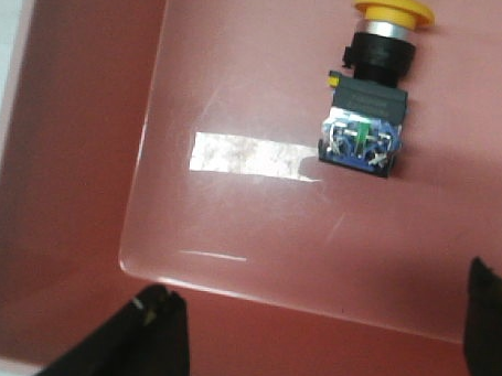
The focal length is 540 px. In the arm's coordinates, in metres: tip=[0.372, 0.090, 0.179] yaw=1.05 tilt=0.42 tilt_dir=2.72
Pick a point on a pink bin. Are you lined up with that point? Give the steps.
Pink bin: pixel (84, 141)
Where the gripper would land: (338, 255)
Error right in the image ≈ -0.105 m
Error up in the image ≈ 0.054 m
Image right, in the arm's axes = (cos(yaw), sin(yaw)) = (cos(1.05), sin(1.05)) = (0.498, 0.867)
Image up, in the arm's axes = (-sin(yaw), cos(yaw)) = (-0.867, 0.498)
Move = error right × image right + error up × image up = -0.105 × (0.498, 0.867) + 0.054 × (-0.867, 0.498) = (-0.099, -0.064) m
Goal = tip + move = (0.372, 0.090) + (-0.099, -0.064) = (0.273, 0.026) m
Length of the move = √((-0.099)² + (-0.064)²) = 0.118 m
Lined up (within 0.02 m)? 0.118 ≥ 0.02, so no
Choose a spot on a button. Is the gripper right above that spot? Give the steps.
Button: pixel (371, 86)
Where the gripper would land: (338, 255)
Error right in the image ≈ 0.017 m
Error up in the image ≈ 0.078 m
Image right, in the arm's axes = (cos(yaw), sin(yaw)) = (cos(1.05), sin(1.05)) = (0.498, 0.867)
Image up, in the arm's axes = (-sin(yaw), cos(yaw)) = (-0.867, 0.498)
Move = error right × image right + error up × image up = 0.017 × (0.498, 0.867) + 0.078 × (-0.867, 0.498) = (-0.059, 0.054) m
Goal = tip + move = (0.372, 0.090) + (-0.059, 0.054) = (0.313, 0.144) m
Length of the move = √((-0.059)² + 0.054²) = 0.080 m
Lined up (within 0.02 m)? 0.080 ≥ 0.02, so no
